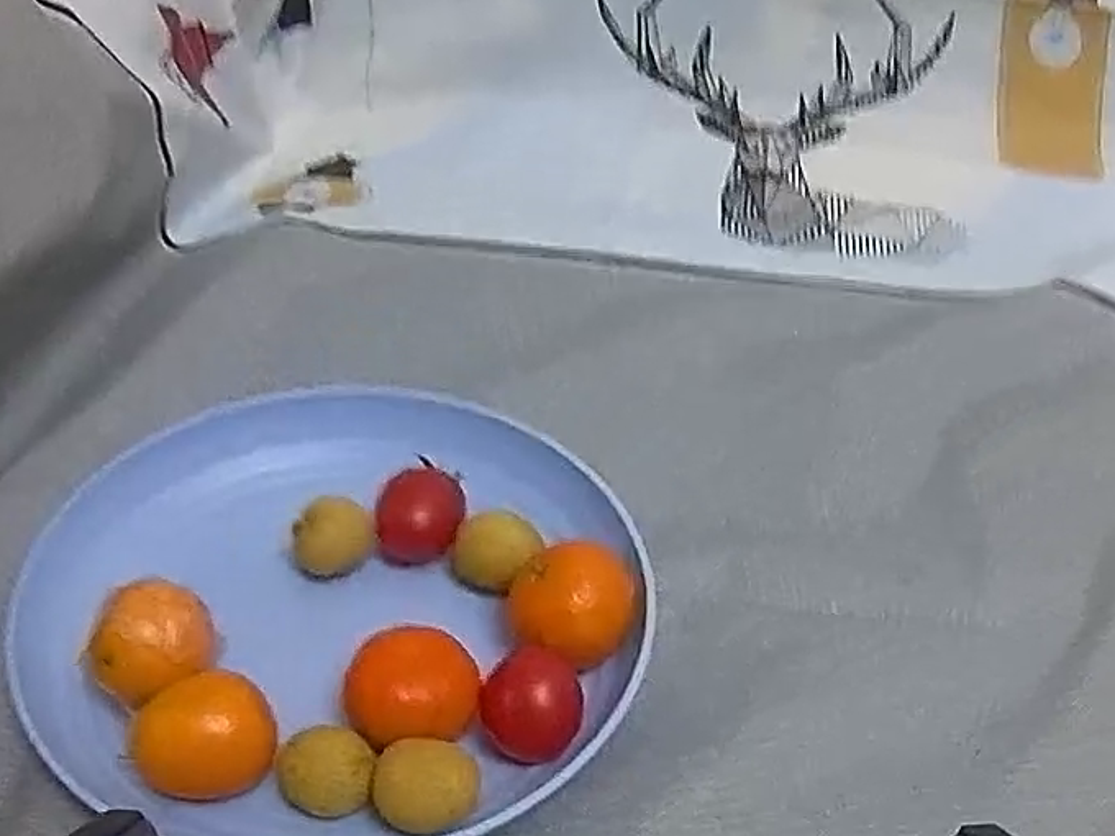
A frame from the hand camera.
Ignore everything else; how wide is the red tomato seen at column 535, row 700?
Answer: 1.1 in
Between the blue plate seen at column 199, row 507 and the yellow-green round fruit seen at column 425, row 781, which is nearer the lens?
Answer: The yellow-green round fruit
